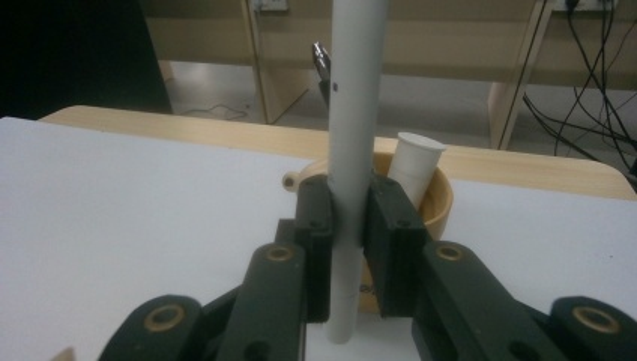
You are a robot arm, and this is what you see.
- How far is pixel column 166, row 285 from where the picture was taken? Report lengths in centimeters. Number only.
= 23
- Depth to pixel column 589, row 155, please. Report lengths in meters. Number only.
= 1.44
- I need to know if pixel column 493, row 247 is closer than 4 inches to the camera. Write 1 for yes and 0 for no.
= 0
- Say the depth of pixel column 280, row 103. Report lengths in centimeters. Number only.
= 186
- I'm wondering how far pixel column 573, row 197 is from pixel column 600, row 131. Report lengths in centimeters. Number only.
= 174
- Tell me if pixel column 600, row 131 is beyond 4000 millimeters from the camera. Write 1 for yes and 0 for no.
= 0
